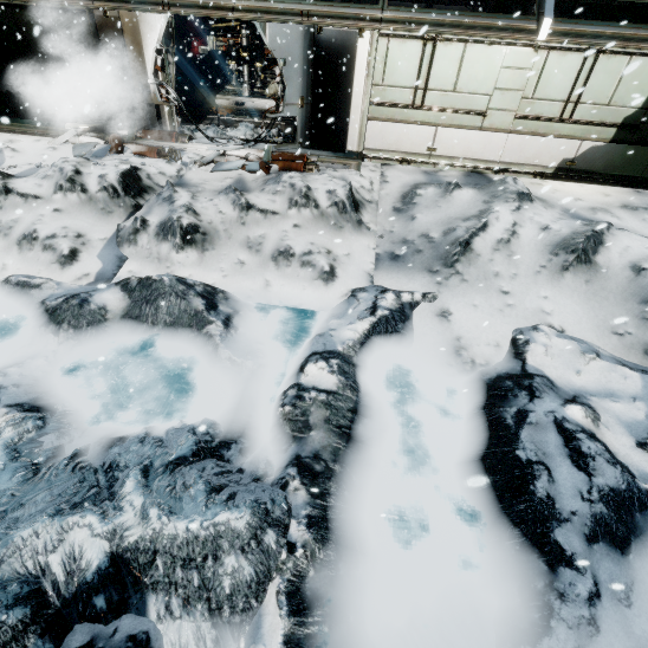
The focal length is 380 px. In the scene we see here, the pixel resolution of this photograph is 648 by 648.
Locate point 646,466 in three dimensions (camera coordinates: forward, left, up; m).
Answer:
(4.58, -3.78, -1.67)

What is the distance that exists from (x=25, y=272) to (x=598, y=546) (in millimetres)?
9321

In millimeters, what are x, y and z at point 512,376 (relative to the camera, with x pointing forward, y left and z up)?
(5658, -2759, -773)

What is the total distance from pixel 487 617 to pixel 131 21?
42.3 ft

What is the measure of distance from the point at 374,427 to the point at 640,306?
5.39 m

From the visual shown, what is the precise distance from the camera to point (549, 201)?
9.11 m

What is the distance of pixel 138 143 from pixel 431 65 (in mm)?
7496

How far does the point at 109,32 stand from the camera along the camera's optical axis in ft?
31.2

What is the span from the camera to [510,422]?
491 cm

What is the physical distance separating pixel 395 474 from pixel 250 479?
1.79 meters

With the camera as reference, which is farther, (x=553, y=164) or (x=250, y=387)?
(x=553, y=164)

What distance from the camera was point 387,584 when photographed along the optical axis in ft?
12.5

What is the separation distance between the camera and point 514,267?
7.36 m

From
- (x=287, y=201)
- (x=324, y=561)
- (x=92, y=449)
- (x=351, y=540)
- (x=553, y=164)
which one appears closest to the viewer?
(x=324, y=561)

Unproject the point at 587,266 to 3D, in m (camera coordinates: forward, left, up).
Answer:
(7.30, -4.95, 1.08)

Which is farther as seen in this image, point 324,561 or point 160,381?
point 160,381

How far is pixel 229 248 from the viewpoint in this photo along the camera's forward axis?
745 centimetres

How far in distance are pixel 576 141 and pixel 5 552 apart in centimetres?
1300

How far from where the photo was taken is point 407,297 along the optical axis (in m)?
6.95

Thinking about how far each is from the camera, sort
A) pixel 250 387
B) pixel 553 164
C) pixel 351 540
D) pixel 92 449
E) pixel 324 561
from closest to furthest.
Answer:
pixel 324 561, pixel 351 540, pixel 92 449, pixel 250 387, pixel 553 164

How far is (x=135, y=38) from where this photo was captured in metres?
9.10

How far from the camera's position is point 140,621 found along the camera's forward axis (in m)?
3.13
